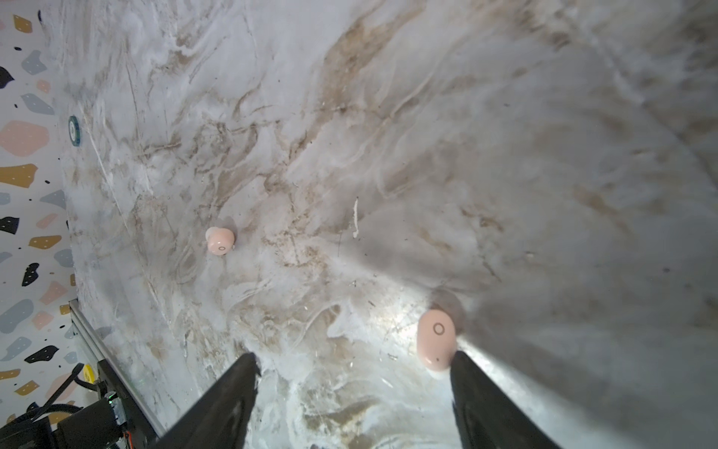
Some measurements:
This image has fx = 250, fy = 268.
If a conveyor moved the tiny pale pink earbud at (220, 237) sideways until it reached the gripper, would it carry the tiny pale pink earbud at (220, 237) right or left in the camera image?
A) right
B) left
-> A) right
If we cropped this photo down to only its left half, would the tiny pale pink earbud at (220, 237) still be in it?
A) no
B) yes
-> B) yes
